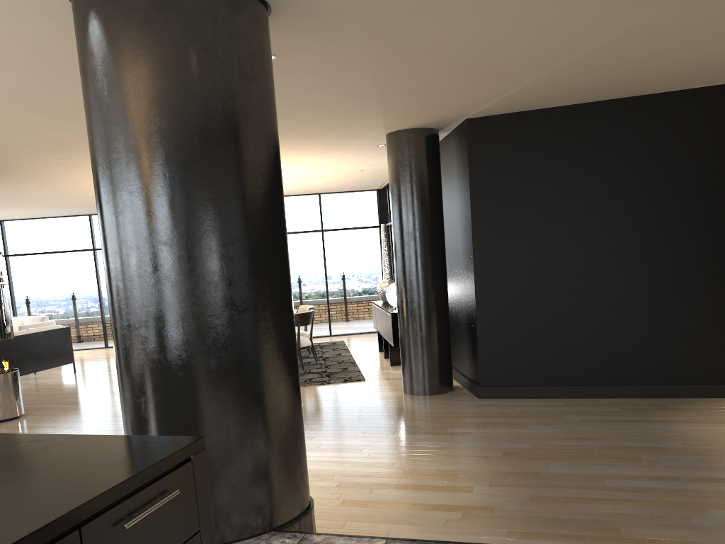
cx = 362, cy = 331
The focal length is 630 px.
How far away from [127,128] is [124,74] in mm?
220

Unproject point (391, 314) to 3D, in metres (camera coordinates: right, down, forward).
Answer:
(0.36, -0.23, 7.93)

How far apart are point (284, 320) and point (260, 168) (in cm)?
73

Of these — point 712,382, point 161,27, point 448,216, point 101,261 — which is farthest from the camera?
point 101,261

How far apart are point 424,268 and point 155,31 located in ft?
13.5

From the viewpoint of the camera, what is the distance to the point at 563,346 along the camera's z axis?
6.00 m

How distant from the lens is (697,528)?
10.5 ft

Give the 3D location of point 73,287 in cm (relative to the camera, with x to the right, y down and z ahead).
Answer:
(-591, -90, 1278)

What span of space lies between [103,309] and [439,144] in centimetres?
900

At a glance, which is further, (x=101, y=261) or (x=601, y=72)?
(x=101, y=261)

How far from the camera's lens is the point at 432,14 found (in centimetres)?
328

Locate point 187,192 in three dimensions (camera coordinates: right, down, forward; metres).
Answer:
(-0.76, -0.61, 2.73)

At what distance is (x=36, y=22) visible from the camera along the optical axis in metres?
3.00

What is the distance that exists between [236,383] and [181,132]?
3.71 ft

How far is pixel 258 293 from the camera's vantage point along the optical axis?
2.93 metres

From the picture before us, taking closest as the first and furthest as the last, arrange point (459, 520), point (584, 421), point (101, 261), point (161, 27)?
point (161, 27), point (459, 520), point (584, 421), point (101, 261)

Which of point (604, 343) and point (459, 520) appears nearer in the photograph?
point (459, 520)

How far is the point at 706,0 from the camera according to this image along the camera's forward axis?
3365 millimetres

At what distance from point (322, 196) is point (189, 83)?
925 cm

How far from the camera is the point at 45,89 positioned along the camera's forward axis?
13.4ft

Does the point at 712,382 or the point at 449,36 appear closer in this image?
the point at 449,36

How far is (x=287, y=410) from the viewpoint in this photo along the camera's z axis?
3.09 m

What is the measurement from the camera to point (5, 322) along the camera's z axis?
6782mm
